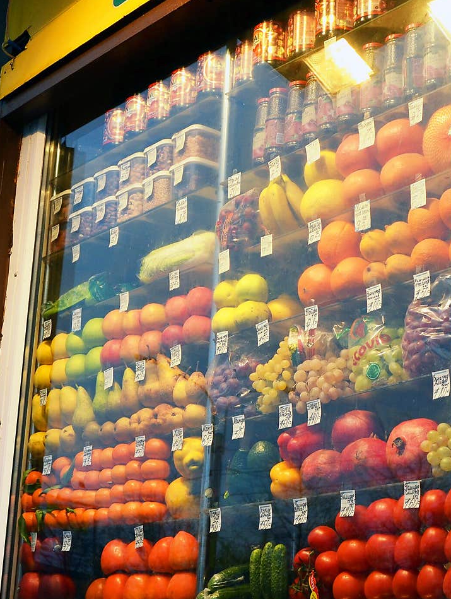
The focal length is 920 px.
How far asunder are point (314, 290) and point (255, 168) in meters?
0.59

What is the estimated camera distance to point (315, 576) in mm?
2576

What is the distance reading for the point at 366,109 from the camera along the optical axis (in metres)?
2.93

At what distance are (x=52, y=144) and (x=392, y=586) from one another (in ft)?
8.25

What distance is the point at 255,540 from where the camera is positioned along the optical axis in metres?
2.80

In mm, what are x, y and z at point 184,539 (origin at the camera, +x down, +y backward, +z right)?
(788, -2994, -134)

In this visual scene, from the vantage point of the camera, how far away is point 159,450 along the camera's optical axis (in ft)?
10.5

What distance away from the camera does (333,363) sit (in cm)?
275

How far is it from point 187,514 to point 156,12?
1.84 m

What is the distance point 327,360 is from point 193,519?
72 centimetres

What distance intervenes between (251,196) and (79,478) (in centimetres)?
125

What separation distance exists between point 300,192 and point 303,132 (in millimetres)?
210

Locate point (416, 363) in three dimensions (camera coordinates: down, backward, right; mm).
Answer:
(174, -2512, 523)

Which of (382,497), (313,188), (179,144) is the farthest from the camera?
(179,144)

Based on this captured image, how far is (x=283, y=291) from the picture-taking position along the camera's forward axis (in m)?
3.02

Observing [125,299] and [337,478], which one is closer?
[337,478]

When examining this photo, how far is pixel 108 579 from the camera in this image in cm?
320

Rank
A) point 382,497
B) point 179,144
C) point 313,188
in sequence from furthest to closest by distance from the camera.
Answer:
point 179,144 > point 313,188 > point 382,497

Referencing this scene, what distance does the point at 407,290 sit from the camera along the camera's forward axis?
2623 millimetres

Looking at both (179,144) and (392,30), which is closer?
(392,30)

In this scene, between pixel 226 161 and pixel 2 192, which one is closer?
pixel 226 161

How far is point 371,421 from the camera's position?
2626mm

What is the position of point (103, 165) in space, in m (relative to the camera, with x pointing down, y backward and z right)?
(-0.57, -3.89, -0.52)
